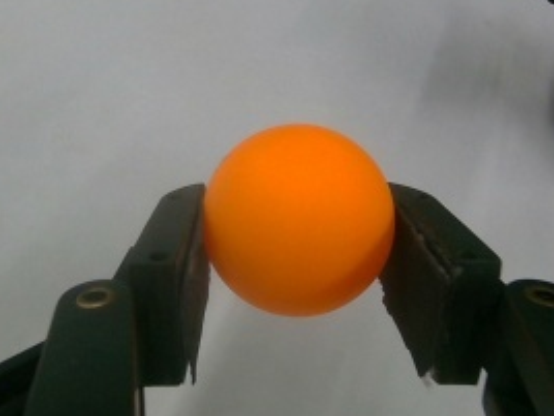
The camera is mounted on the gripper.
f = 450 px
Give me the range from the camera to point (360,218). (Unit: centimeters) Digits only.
7.6

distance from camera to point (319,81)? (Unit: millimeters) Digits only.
256

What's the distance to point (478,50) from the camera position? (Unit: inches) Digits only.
12.5

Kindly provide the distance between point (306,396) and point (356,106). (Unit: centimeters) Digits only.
15.6

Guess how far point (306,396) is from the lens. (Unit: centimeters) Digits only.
16.4

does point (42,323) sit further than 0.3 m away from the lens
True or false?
False.

